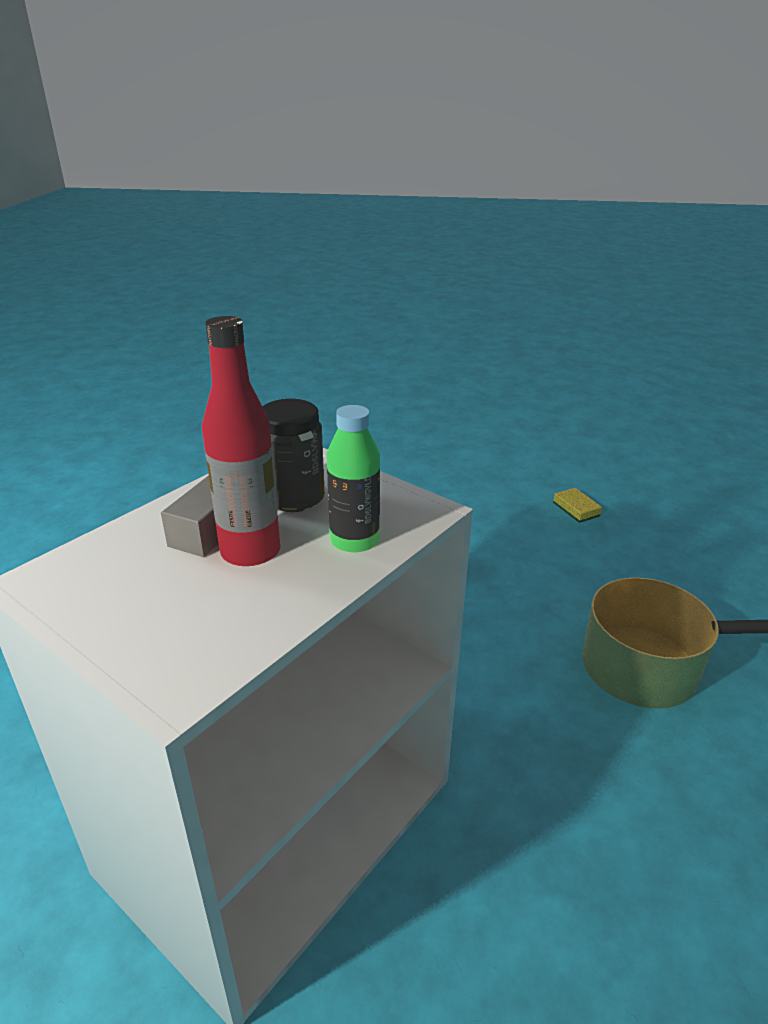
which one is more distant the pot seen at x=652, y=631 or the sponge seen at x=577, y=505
sponge
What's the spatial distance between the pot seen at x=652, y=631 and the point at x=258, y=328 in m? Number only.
1.93
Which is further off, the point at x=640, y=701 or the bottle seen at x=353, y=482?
point at x=640, y=701
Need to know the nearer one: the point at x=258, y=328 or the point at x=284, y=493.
point at x=284, y=493
